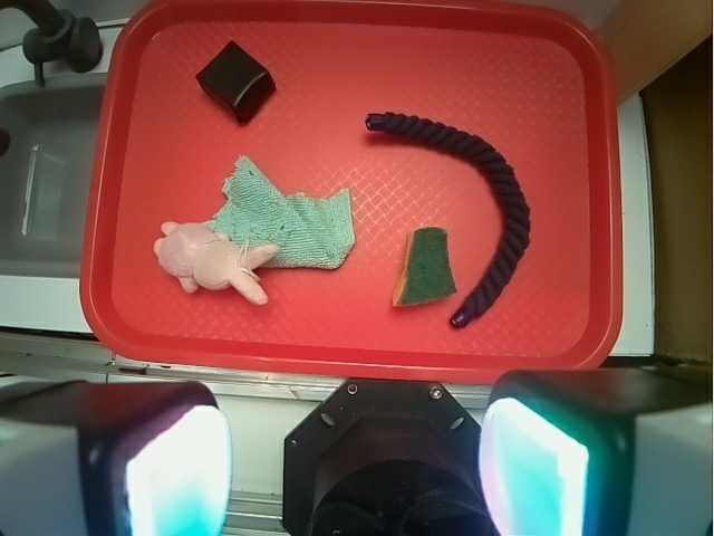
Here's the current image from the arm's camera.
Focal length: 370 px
The scene depth at the orange plastic tray near (602, 201) is 0.284 m.
From the look of it, pixel (157, 69) is 0.314 m from the camera.
The camera sees the small pale-pink plush bunny near (208, 259) at a depth of 0.256 m.
Along the camera's viewing axis, pixel (662, 140) is 0.289 m out.
Taking depth into account, pixel (157, 69) and pixel (232, 58) are 0.076 m apart.
From the blue-green rag near (293, 227) to pixel (493, 108) it is 0.196 m.
The actual distance between the small pale-pink plush bunny near (208, 259) and the orange plastic tray near (602, 201) is close to 0.310 m.
Along the camera's viewing axis, the blue-green rag near (293, 227) is 0.272 m out.
